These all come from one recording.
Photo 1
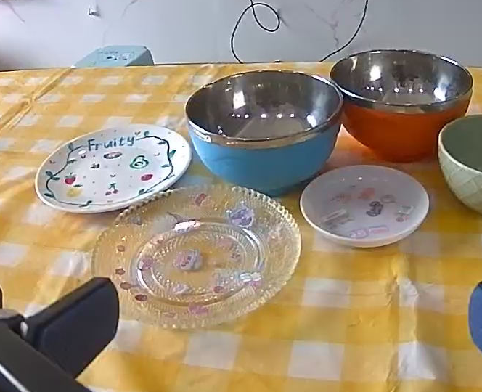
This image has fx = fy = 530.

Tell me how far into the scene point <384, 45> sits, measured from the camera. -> The depth is 1.528m.
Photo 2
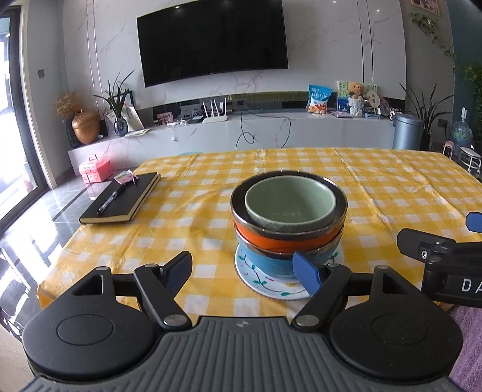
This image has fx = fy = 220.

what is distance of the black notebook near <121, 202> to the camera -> Somewhere near 0.425m.
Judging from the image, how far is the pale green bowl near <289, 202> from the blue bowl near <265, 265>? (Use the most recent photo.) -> Roughly 0.080m.
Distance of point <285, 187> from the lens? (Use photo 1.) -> That's 0.409m.
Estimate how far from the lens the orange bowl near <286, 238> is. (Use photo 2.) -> 0.183m or so.
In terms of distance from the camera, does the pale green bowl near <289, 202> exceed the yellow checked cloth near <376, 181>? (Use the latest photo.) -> nope
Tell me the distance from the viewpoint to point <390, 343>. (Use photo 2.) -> Approximately 0.041m.
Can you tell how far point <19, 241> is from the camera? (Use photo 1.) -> Somewhere near 0.401m.
